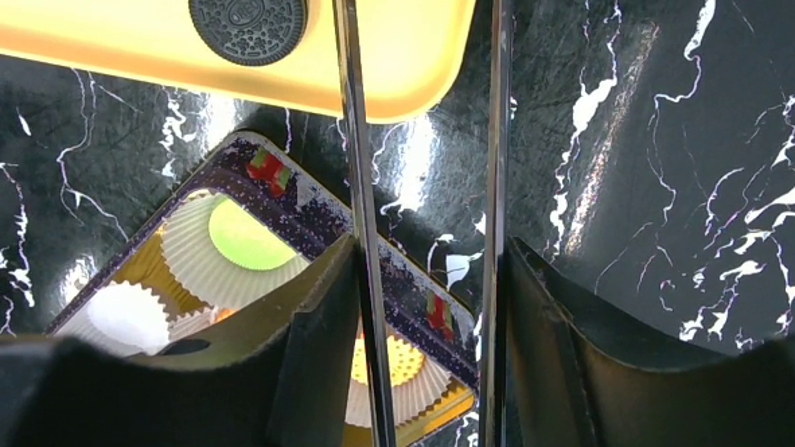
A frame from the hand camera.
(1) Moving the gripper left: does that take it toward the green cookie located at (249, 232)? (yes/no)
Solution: yes
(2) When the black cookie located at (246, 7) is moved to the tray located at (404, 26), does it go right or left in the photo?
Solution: right
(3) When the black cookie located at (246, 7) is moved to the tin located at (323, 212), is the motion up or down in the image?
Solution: down
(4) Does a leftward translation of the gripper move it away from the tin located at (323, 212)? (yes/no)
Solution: no
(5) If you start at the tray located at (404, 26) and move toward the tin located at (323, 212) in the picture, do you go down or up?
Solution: down
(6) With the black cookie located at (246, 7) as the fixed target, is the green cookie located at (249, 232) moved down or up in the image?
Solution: up
